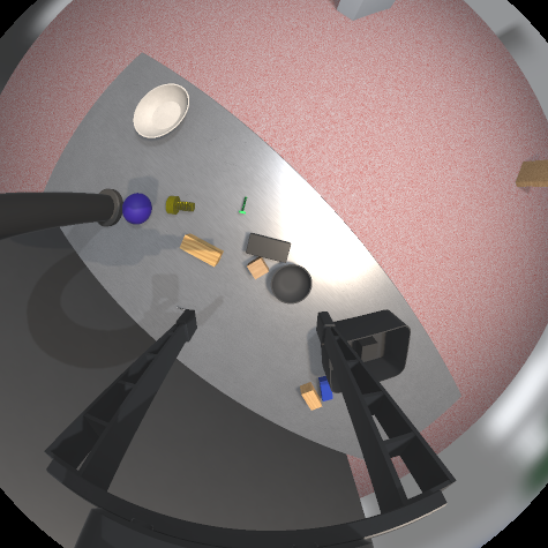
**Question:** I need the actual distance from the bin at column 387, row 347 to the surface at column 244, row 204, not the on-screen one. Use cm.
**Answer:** about 50.6 centimetres

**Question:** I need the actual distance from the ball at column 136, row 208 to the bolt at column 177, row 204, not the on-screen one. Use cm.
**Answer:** about 8.3 centimetres

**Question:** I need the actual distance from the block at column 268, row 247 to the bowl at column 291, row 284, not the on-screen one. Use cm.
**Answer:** about 9.7 centimetres

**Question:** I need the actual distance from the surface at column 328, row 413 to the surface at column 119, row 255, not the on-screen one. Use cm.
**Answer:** about 73.7 centimetres

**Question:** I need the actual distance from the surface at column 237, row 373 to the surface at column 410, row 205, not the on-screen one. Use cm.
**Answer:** about 126.1 centimetres

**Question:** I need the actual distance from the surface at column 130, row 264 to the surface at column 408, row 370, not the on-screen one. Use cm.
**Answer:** about 83.3 centimetres

